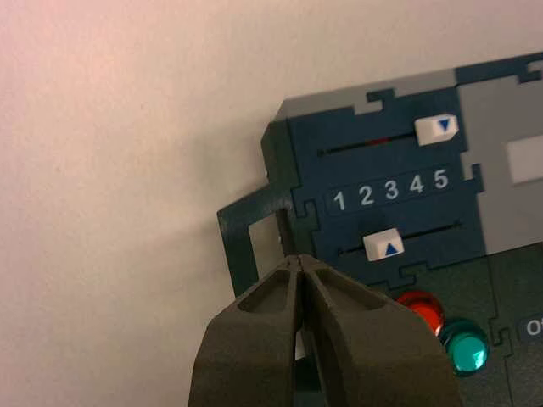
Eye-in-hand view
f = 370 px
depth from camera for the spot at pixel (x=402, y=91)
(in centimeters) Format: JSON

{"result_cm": 20.3}

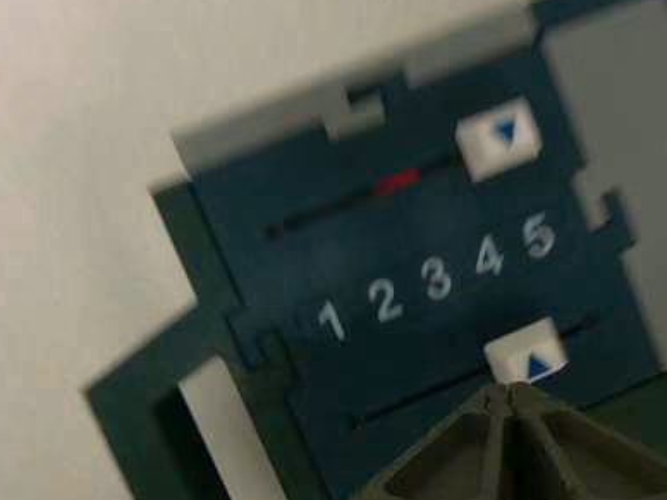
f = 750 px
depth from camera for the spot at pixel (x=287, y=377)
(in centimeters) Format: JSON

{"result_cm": 20.1}

